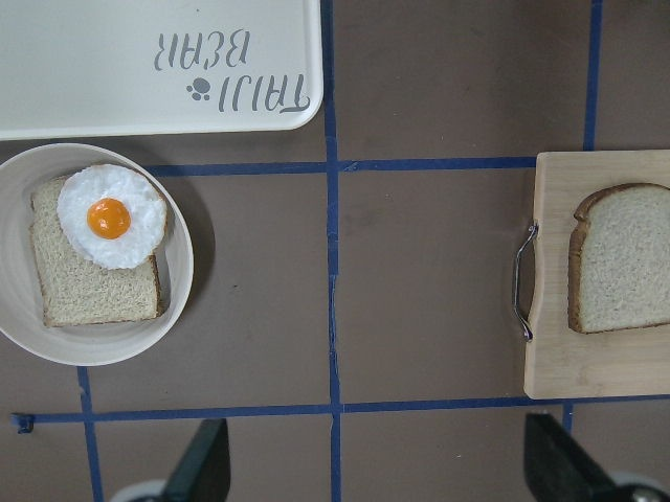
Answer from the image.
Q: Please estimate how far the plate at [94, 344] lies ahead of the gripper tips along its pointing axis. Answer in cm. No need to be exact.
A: 29 cm from the fingertips.
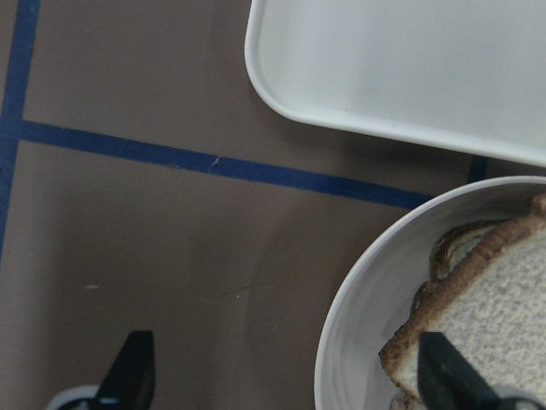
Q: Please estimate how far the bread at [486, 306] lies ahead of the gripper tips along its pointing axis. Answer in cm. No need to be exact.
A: 1 cm from the fingertips.
